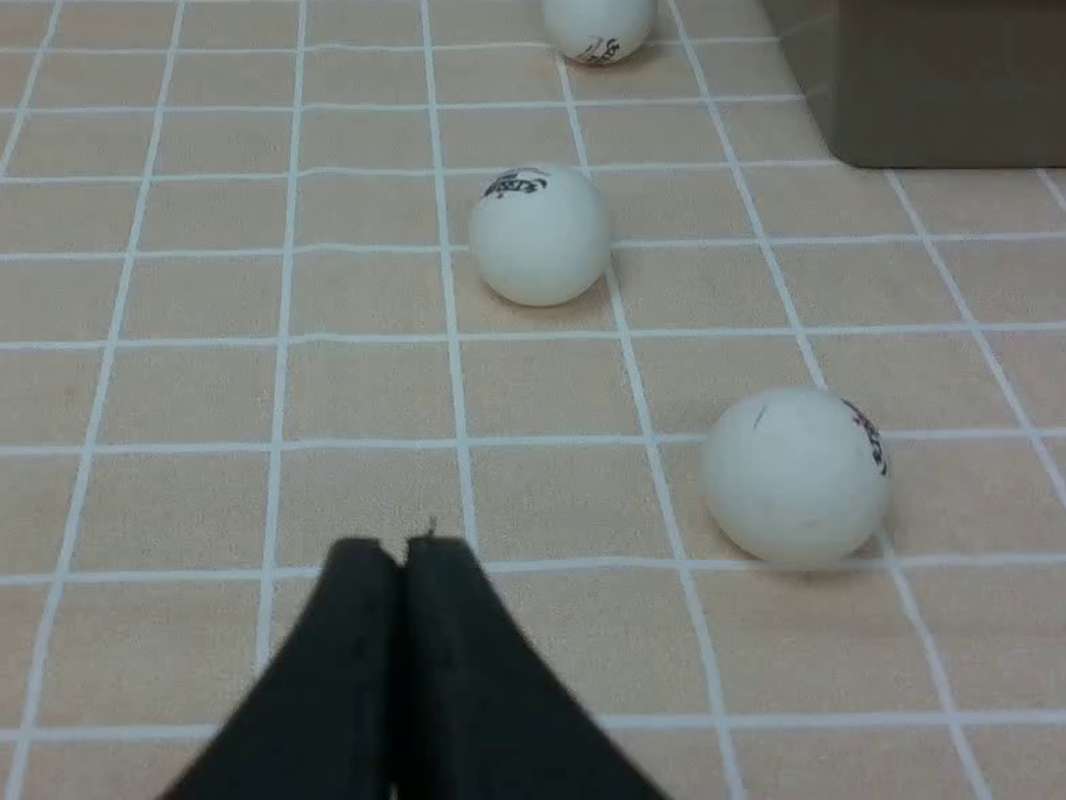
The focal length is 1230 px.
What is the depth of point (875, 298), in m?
0.351
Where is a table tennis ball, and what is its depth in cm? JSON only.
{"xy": [797, 477], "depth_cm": 26.4}
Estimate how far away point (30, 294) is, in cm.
35.6
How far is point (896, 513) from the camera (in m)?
0.294
